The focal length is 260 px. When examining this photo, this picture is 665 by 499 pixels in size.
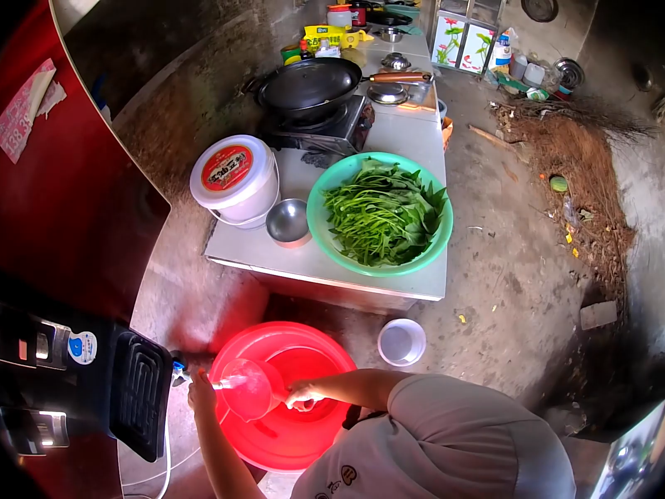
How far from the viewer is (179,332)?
66.3cm

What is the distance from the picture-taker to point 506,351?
1.161 metres

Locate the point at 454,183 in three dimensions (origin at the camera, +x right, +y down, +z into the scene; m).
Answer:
(0.895, -0.484, 1.681)

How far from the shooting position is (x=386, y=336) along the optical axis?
1419mm

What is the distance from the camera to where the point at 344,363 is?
79.5cm

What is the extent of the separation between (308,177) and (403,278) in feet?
1.451

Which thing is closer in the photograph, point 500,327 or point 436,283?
point 436,283

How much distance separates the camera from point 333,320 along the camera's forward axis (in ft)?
4.447

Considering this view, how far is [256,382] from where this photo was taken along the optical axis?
2.081 feet

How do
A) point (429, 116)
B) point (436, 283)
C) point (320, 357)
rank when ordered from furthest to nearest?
point (320, 357), point (429, 116), point (436, 283)

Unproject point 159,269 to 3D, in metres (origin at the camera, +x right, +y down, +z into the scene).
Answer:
(-0.461, 0.056, 0.563)

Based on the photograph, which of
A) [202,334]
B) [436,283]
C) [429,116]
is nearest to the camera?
[436,283]

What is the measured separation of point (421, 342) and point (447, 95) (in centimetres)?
243.0

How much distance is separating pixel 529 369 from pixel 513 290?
1.748 ft

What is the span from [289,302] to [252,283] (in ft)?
0.969

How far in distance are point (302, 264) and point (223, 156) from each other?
1.259ft

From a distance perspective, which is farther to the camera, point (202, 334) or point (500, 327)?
point (500, 327)

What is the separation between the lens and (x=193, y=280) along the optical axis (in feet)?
2.358

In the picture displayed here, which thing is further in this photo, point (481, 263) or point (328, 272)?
point (481, 263)

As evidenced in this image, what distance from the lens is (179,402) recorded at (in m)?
0.626

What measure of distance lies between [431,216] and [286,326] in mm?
617

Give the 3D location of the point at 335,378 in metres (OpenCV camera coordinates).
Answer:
(0.003, 0.235, 0.421)

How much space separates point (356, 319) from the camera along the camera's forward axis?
1371 millimetres
